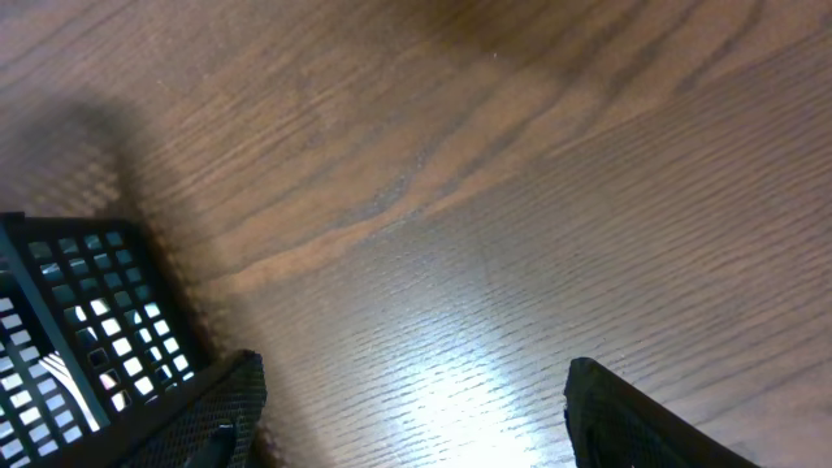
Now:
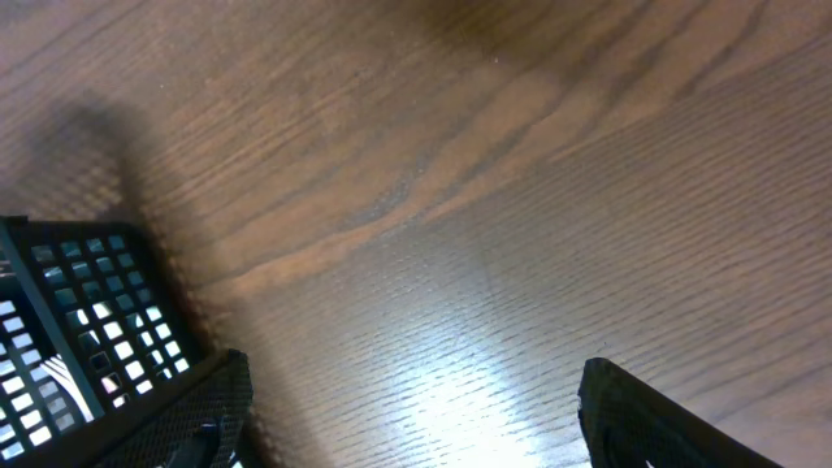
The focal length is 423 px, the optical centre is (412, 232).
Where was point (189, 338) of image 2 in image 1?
[187, 335]
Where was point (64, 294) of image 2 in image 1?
[61, 290]
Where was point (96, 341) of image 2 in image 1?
[94, 337]
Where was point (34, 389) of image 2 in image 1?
[33, 386]
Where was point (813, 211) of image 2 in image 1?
[813, 206]
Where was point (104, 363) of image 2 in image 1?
[102, 359]
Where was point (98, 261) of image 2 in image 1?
[95, 258]
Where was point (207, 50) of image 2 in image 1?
[204, 45]
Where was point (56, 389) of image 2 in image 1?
[55, 386]
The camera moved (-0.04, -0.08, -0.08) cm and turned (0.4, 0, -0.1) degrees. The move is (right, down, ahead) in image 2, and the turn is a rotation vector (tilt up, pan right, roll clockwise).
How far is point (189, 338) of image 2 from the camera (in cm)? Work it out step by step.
In image 1: (187, 335)
Lens distortion: small
Corrected for the turn = (187, 335) rotated by (-0.4, 0, 0.1) degrees = (186, 338)
Parallax in x = 186 − 189 = -3 px, too small to triangulate
Depth by eye ≈ 27.2 cm
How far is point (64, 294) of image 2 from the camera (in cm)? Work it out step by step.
In image 1: (61, 290)
Lens distortion: small
Corrected for the turn = (61, 290) rotated by (-0.4, 0, 0.1) degrees = (61, 292)
Parallax in x = 61 − 64 = -3 px, too small to triangulate
Depth by eye ≈ 20.7 cm
